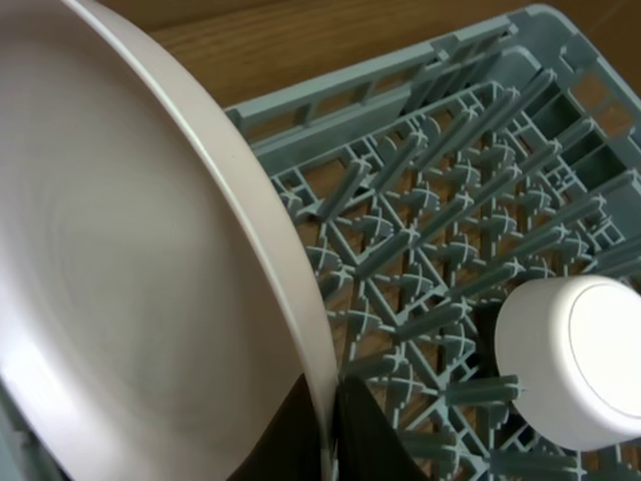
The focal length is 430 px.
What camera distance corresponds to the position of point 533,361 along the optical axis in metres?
0.27

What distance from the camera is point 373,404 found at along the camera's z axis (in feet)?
0.25

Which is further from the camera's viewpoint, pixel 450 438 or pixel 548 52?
pixel 548 52

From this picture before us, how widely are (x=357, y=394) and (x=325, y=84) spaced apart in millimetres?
222

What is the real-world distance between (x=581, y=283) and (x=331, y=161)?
0.20 metres

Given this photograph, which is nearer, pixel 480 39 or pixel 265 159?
pixel 265 159

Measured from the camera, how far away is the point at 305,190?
333 mm

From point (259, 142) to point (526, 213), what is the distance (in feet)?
0.83

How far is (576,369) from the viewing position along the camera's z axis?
0.25 metres

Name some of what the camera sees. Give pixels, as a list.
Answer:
- large pale plate (80,241)

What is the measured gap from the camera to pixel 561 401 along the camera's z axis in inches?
10.00

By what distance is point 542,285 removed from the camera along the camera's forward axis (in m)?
0.29

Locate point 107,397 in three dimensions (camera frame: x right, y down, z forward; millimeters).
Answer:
(-77, 56, 157)

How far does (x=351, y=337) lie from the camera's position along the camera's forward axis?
0.30m

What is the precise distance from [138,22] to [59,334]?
1.034 ft

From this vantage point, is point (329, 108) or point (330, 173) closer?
point (329, 108)

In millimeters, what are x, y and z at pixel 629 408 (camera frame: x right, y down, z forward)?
(181, 98, 247)

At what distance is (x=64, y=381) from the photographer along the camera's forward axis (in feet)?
0.52
